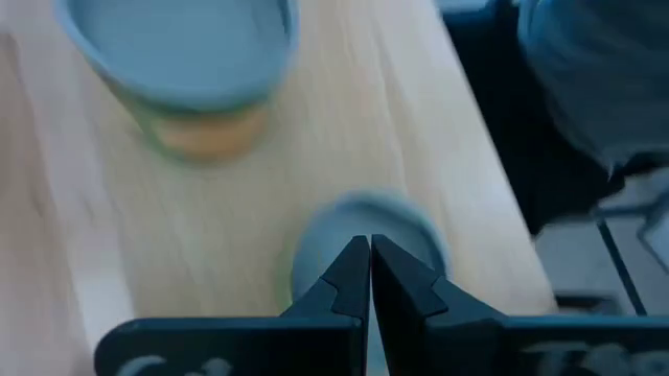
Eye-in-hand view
Checking pixel column 156, row 138 against pixel column 440, row 86, the farther from the camera turns out to be pixel column 440, row 86.
Between pixel column 524, row 297 and pixel column 117, row 188, the distance is 212mm.
Of pixel column 524, row 297 and pixel column 199, row 145, the more remote from the camera is pixel column 524, row 297.
Pixel column 117, row 188 sits 131mm from the camera.
